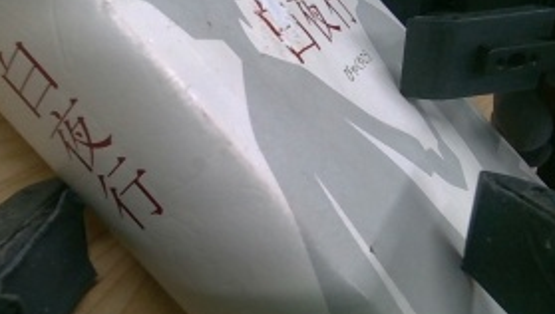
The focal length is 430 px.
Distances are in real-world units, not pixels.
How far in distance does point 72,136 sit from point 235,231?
0.101ft

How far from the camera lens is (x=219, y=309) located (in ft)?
0.236

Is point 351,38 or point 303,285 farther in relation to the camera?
point 351,38

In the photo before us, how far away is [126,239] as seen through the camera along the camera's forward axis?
0.244ft

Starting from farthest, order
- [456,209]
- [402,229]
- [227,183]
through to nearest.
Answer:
[456,209]
[402,229]
[227,183]

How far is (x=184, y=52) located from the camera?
67 mm

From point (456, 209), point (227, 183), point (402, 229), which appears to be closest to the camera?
point (227, 183)

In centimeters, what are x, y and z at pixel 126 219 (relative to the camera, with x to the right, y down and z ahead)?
(-2.6, 1.1, 7.1)

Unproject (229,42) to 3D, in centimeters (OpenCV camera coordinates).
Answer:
(-0.9, -2.0, 7.7)

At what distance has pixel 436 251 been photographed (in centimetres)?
9.2

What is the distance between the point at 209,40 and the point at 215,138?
1.9 cm

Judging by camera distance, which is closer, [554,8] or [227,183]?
[227,183]

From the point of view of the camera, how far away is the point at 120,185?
0.223 ft

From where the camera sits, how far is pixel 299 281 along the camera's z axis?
2.65 inches

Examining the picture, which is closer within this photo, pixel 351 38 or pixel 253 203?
pixel 253 203

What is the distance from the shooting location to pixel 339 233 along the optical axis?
0.072m

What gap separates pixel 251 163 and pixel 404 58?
2.65 inches

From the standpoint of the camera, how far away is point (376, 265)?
7.5 cm

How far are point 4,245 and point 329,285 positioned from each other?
0.049 metres

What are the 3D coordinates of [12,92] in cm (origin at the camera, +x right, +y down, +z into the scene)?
(-4.4, -1.1, 6.8)

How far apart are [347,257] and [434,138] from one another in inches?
2.37

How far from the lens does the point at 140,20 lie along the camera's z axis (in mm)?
64

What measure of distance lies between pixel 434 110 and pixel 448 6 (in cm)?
7.8
